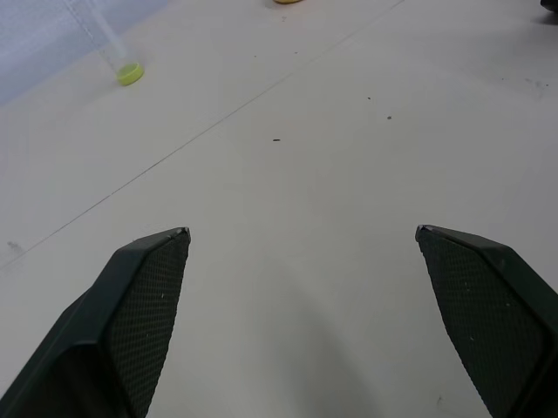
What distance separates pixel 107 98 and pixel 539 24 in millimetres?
464

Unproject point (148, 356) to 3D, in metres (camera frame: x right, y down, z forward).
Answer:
(-0.027, 0.031, 0.070)

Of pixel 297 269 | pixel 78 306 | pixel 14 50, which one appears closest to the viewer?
pixel 78 306

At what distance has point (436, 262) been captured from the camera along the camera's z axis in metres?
0.091

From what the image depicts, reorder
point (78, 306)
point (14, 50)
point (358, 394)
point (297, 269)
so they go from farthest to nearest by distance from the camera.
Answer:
point (14, 50)
point (297, 269)
point (358, 394)
point (78, 306)

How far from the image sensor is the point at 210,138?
0.307m

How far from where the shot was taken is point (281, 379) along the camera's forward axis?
0.512 feet

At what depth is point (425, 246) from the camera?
0.095 metres

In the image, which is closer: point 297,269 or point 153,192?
point 297,269

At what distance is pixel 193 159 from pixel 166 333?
8.95 inches

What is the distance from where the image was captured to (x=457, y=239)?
8.3cm

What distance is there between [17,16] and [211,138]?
0.595 metres

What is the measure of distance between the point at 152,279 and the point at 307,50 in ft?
1.096

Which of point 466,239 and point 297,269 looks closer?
point 466,239

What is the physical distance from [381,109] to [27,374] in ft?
0.828

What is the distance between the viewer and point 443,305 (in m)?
0.088

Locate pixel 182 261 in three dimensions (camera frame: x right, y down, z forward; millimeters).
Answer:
(-27, 16, 98)

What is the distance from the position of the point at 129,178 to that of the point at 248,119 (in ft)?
0.395

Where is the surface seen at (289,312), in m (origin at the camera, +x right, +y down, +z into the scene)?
(0.007, 0.055, 0.176)

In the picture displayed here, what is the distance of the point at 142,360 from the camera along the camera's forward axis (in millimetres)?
67

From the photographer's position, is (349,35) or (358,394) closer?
(358,394)

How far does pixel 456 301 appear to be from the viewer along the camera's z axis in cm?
8.2

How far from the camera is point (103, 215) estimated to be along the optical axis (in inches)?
11.22
